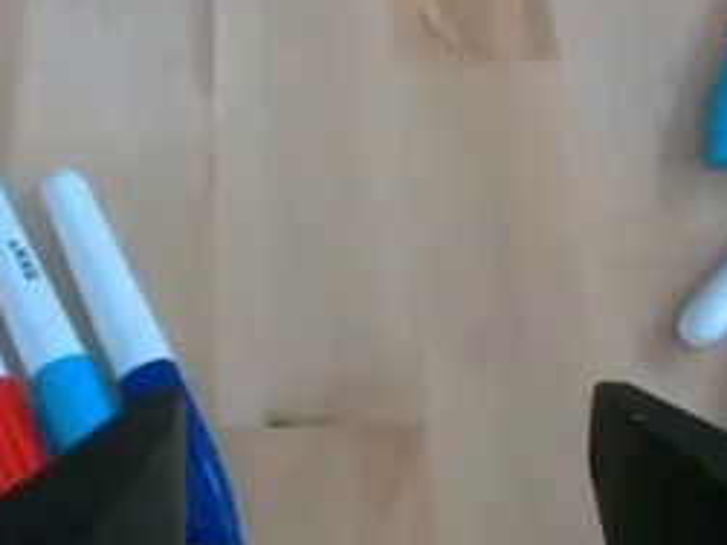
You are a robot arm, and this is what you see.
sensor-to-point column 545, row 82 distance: 24cm
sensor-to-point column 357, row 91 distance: 23cm
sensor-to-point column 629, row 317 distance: 21cm
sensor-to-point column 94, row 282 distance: 19cm
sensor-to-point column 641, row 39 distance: 25cm
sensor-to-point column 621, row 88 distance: 24cm
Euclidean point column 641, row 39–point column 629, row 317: 8cm
